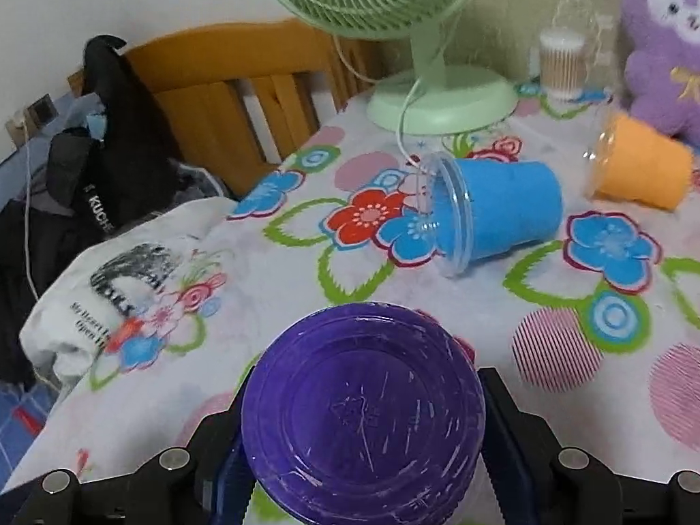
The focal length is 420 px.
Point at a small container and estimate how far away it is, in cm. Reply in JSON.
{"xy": [480, 208], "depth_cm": 23.0}
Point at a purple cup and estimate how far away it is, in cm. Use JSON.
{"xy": [362, 417], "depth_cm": 8.4}
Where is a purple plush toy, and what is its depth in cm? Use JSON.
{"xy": [681, 11], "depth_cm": 26.2}
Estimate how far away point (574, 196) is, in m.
0.31
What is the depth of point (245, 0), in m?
0.56
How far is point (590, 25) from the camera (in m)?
0.39
